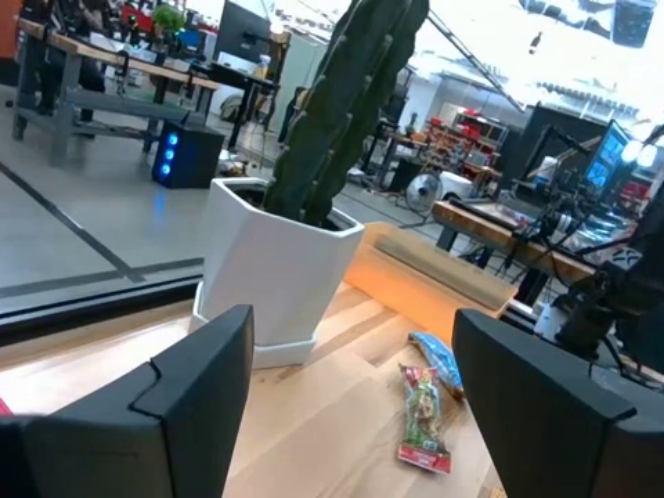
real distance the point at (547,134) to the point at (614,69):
248.9 centimeters
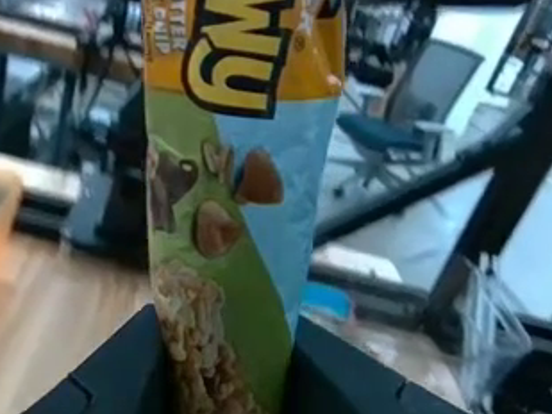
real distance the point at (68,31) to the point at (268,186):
170.6 centimeters
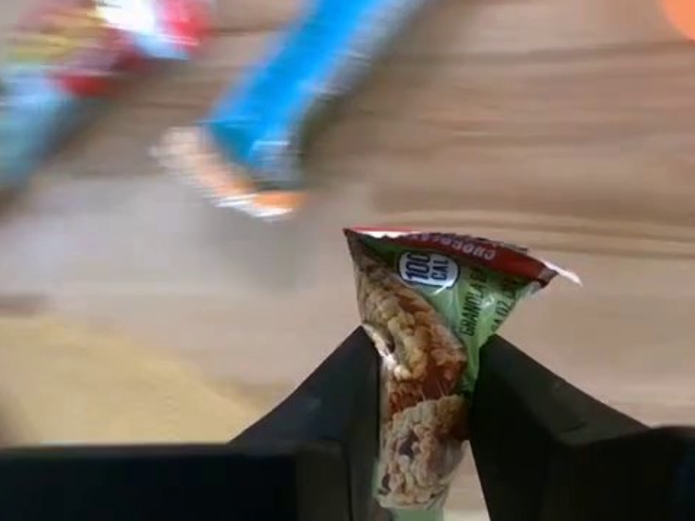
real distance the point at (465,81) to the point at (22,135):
16.4 centimeters
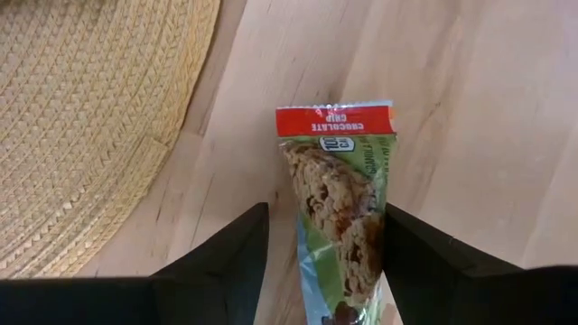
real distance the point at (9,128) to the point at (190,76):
6.7 centimeters
